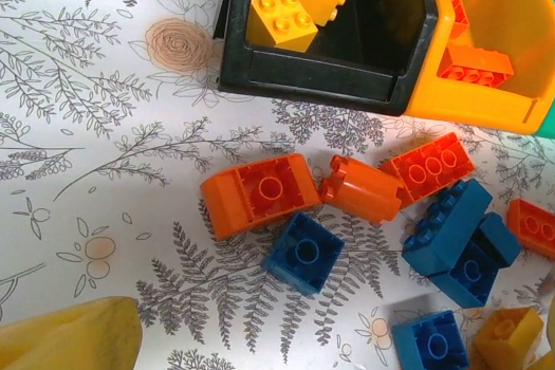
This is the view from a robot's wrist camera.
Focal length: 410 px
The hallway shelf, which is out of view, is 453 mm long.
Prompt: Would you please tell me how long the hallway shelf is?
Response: 453 mm

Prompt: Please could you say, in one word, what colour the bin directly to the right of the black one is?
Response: Orange

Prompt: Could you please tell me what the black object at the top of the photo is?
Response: It is an open plastic bin.

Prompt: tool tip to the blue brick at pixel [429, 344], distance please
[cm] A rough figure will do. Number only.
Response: 15

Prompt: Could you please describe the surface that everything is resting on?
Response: It is a white surface printed with leaves, branches and flowers.

